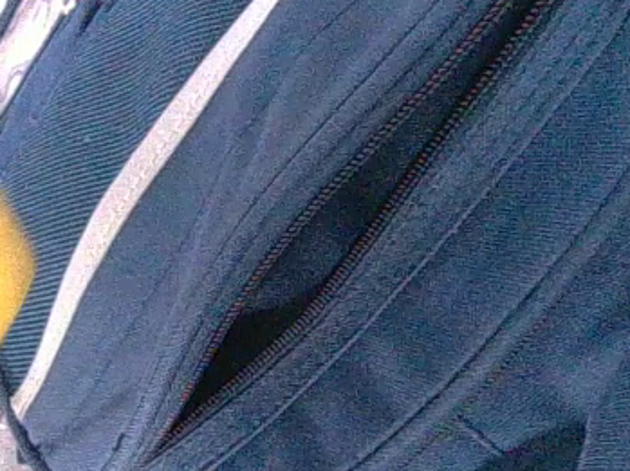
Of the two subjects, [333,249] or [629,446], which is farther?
[333,249]

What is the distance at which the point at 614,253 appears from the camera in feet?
0.542

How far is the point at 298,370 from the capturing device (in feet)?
0.590

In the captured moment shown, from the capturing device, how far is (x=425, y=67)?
0.524 feet

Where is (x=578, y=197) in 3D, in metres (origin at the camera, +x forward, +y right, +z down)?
(0.159, 0.057, -0.008)

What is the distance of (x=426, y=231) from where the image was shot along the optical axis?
0.554 feet

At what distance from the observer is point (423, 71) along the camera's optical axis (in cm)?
16.0

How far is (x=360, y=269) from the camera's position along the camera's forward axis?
6.87 inches

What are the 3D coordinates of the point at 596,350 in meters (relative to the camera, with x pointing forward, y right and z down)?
(0.167, 0.065, 0.027)

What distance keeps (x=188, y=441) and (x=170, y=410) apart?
0.012 meters

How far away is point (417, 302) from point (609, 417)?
5.0cm

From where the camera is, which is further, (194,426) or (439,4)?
(194,426)

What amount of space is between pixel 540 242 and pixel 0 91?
32.3cm

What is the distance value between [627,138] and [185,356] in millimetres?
113

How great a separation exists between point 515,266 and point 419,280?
2.2 cm

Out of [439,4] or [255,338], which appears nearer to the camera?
[439,4]

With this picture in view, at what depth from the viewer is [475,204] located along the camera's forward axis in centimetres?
16.9

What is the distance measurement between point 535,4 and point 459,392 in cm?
8.8

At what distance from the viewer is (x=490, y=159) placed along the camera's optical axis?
0.538ft

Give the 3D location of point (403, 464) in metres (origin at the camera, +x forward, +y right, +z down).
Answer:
(0.177, 0.022, 0.058)

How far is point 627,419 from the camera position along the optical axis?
0.158 meters
